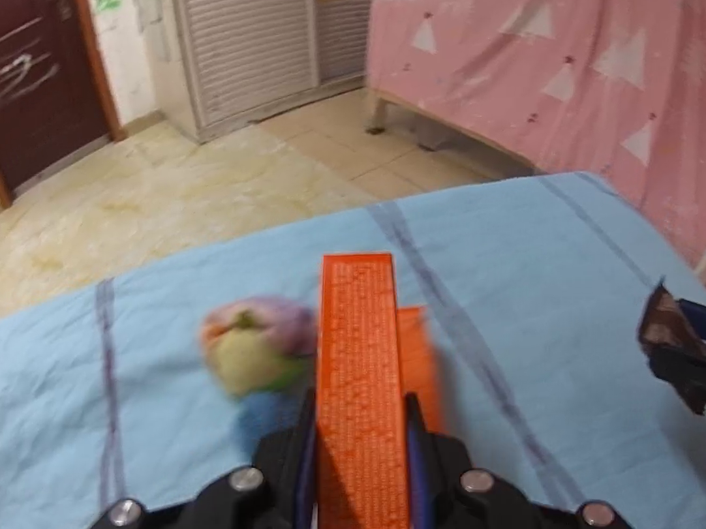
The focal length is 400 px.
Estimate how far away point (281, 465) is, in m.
0.085
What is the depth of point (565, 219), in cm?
29.3
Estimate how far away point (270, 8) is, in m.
1.560
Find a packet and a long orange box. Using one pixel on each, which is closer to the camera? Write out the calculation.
Packet: at (658, 323), depth ≈ 14.8 cm
Long orange box: at (357, 323), depth ≈ 11.7 cm
Compare the depths: 11.7 < 14.8
Answer: long orange box
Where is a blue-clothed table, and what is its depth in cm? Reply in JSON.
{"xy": [48, 421], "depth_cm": 17.2}
